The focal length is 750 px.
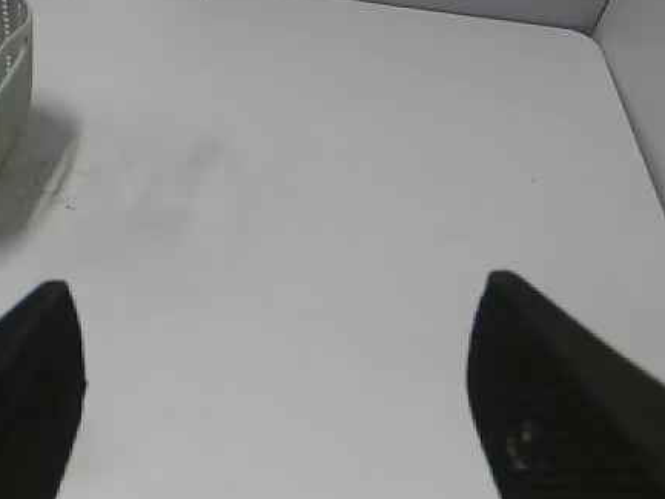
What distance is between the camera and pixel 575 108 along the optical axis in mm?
622

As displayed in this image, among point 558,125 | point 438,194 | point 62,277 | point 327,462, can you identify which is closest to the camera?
point 327,462

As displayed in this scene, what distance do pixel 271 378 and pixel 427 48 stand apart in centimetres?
35.3

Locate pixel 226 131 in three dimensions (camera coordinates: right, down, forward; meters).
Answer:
(-0.077, -0.086, 0.542)

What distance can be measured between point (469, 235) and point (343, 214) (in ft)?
0.280

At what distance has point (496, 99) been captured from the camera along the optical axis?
0.614 m

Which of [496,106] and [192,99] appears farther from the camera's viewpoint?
[496,106]

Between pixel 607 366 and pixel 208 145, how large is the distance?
46.1cm

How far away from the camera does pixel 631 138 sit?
1.988 feet

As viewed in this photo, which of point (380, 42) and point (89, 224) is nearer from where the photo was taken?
point (89, 224)

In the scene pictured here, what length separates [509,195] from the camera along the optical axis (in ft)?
1.784

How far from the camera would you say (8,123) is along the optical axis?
0.456 m

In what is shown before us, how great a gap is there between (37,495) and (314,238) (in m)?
0.391

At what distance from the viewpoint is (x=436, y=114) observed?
0.590 m

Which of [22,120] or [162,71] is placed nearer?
[22,120]

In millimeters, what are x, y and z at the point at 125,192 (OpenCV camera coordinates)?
(-137, -37, 490)

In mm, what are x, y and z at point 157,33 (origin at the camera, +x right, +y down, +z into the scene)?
(-145, -179, 605)

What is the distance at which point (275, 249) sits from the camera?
0.479 meters

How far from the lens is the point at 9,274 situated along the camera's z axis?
0.436 metres

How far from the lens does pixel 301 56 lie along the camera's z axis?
2.014 feet

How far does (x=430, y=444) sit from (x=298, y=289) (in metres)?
0.117

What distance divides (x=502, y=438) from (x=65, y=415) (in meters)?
0.063

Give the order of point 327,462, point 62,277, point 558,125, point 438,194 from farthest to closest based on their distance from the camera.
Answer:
1. point 558,125
2. point 438,194
3. point 62,277
4. point 327,462
